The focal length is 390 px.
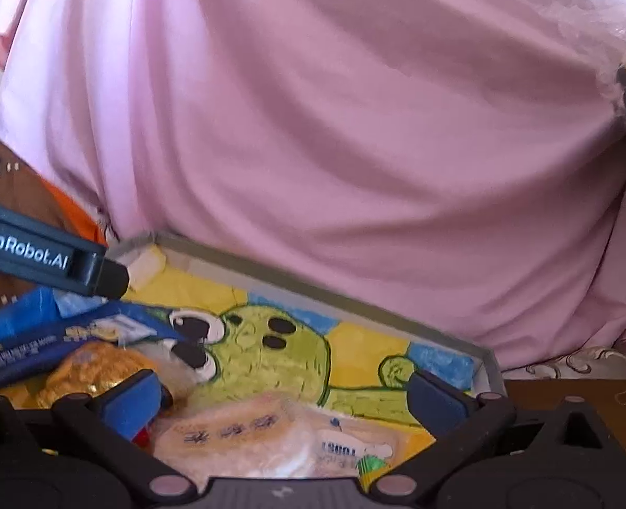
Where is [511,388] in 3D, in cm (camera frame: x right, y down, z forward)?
(17.8, 11.4, 29.6)

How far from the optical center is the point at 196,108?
353mm

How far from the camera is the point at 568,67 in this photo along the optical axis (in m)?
0.328

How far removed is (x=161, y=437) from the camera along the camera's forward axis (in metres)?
0.157

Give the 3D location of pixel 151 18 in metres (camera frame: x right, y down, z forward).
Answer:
(-0.171, -0.265, 0.342)

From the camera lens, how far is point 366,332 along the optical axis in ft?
1.124

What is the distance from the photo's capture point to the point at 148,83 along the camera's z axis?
353 mm

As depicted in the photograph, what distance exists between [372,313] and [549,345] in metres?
0.195

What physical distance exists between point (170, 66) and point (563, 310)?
480 mm

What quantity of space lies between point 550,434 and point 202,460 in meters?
0.132

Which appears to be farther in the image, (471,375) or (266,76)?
(266,76)

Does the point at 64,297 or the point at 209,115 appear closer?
the point at 64,297

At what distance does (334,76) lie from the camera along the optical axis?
1.153 feet

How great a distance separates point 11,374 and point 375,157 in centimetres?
33.1

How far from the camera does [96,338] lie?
23.1 centimetres

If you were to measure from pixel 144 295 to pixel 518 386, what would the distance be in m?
0.349

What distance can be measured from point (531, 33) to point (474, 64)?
0.088 metres

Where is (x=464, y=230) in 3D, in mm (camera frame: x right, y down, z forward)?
(146, -24, 352)

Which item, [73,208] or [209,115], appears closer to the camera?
[73,208]

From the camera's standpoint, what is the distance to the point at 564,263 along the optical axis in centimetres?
35.9

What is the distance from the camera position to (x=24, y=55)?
325 mm

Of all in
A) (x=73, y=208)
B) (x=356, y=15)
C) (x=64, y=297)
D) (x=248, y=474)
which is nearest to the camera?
(x=248, y=474)

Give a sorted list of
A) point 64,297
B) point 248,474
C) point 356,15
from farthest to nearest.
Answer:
point 356,15 → point 64,297 → point 248,474
